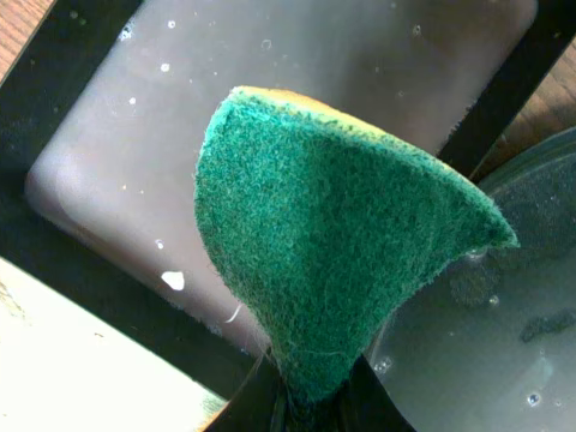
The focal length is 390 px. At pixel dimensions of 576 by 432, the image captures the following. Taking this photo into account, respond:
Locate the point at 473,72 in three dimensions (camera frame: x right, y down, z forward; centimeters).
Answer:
(10.1, -7.8, 20.6)

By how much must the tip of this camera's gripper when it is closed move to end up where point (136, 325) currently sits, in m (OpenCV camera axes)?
(-0.077, 0.018, 0.094)

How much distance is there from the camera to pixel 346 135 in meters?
0.062

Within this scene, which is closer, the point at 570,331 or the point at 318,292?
the point at 318,292

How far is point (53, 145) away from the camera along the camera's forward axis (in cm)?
20.9

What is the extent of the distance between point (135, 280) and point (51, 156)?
0.078 m

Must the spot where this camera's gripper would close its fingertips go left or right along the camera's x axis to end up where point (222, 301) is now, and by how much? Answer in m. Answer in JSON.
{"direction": "left", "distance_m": 0.041}

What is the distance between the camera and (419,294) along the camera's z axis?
0.217m

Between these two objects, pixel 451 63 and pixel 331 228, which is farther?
pixel 451 63

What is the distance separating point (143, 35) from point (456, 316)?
9.00 inches

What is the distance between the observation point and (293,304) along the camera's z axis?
6.8 centimetres

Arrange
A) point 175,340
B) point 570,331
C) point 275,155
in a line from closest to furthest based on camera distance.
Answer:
point 275,155
point 175,340
point 570,331

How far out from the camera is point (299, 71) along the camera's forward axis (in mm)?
206

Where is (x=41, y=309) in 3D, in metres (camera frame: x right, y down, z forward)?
(-0.136, 0.052, 0.222)

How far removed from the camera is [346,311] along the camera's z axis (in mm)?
67

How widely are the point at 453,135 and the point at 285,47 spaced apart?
0.335 feet

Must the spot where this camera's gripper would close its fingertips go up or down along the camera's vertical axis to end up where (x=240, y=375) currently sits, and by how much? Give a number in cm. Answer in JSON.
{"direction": "down", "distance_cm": 5.0}

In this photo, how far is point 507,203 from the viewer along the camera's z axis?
210mm

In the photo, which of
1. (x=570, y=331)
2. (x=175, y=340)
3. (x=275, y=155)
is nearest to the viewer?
(x=275, y=155)

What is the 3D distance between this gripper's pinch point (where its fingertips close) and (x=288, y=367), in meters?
0.025

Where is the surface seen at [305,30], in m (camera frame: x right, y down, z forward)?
(0.009, -0.097, 0.204)

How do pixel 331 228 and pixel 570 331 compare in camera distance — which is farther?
pixel 570 331

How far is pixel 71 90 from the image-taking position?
0.652ft

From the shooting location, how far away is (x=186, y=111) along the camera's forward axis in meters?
0.208

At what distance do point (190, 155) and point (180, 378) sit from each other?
0.127 meters

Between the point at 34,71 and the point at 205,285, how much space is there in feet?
0.419

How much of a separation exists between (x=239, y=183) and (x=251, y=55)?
0.159 metres
